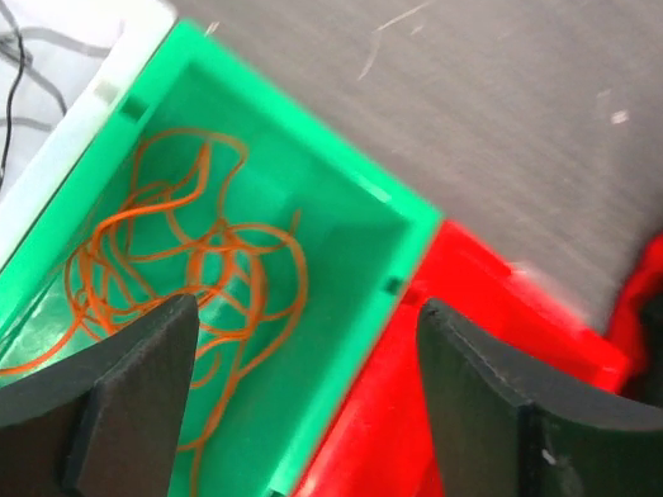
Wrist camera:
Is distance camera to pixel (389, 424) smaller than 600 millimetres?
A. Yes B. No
A
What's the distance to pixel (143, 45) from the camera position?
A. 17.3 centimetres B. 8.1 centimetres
A
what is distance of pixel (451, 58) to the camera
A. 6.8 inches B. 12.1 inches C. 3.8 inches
B
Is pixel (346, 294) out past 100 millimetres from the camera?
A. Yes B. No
A
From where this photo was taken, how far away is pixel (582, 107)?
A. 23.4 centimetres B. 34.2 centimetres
B
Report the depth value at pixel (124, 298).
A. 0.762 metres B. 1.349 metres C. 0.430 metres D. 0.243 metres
D
